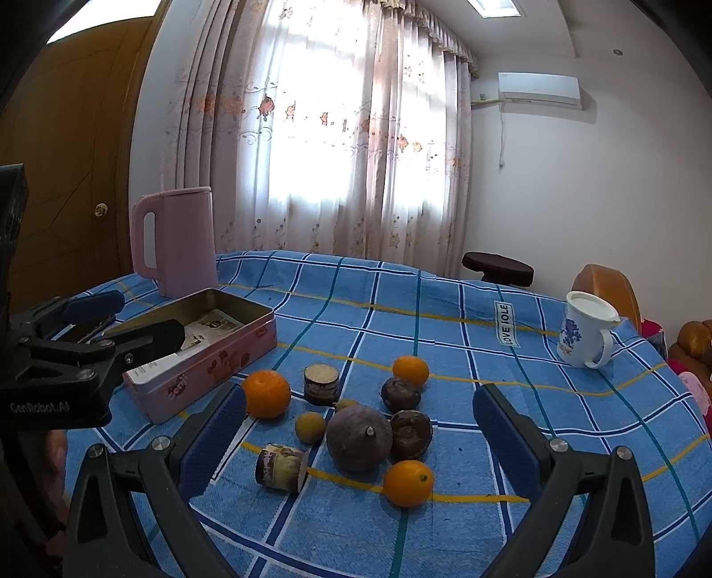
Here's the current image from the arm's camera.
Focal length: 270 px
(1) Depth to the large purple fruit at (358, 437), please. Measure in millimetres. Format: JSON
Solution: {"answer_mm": 167}
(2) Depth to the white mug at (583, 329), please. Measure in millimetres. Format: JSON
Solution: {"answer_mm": 298}
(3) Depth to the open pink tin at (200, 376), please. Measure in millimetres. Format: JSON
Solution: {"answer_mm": 231}
